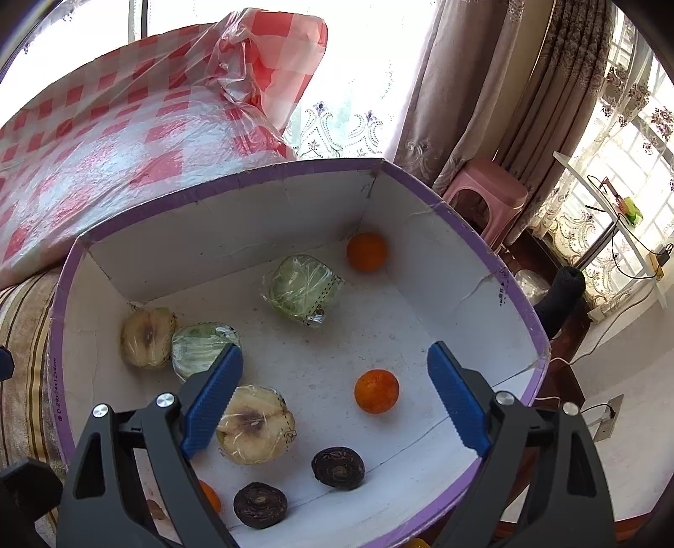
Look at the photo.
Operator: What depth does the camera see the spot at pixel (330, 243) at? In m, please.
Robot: 0.313 meters.
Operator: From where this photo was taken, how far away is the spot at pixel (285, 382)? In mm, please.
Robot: Roughly 212 millimeters.
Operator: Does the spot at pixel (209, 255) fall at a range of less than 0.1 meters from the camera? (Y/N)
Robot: N.
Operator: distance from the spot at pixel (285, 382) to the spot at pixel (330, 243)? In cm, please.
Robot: About 17.2 centimeters apart.
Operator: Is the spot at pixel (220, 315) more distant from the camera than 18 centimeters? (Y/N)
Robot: Y.
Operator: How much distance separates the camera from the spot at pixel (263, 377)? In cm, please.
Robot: Close to 21.1 centimeters.
